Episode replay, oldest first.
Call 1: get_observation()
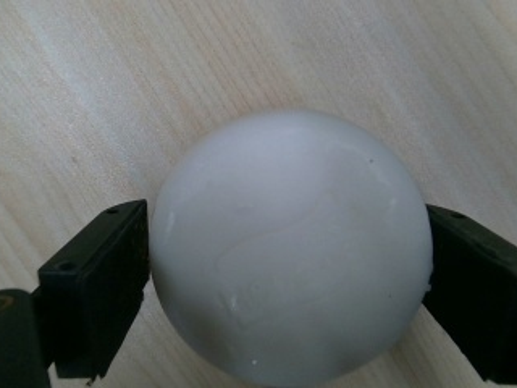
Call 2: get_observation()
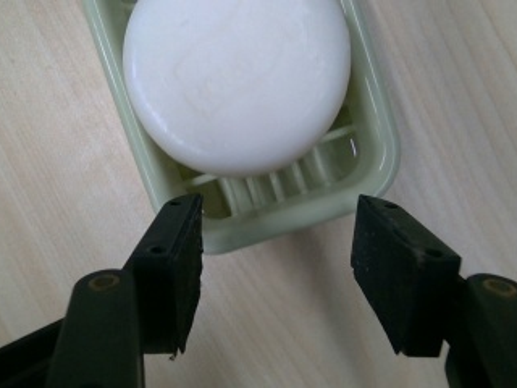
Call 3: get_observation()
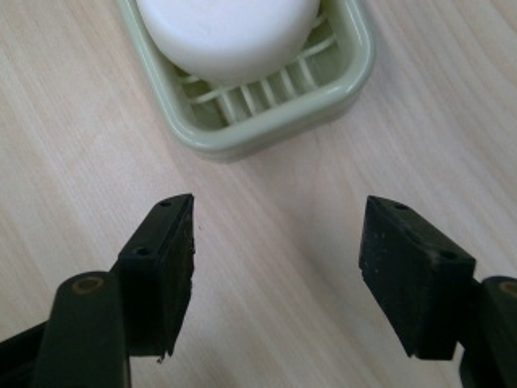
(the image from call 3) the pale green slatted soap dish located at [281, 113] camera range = 13.3 cm
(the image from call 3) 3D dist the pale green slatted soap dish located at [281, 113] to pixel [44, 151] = 12.2 cm
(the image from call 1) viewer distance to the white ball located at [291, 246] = 6.8 cm
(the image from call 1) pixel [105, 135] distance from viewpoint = 10.6 cm
